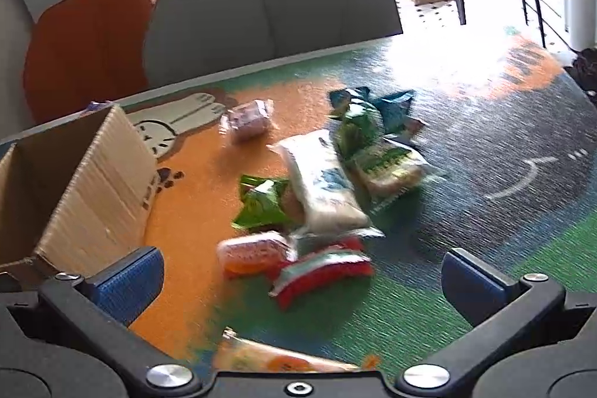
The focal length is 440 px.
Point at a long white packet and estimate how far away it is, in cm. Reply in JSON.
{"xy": [322, 186], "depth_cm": 32.6}
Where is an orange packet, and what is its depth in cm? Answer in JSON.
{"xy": [281, 360], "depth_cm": 22.3}
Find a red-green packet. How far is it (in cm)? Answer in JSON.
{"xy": [325, 272], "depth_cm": 28.1}
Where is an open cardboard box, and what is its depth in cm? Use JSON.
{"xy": [93, 192], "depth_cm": 30.7}
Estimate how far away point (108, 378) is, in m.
0.052
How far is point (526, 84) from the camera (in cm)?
40.1
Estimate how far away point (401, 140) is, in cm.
36.4
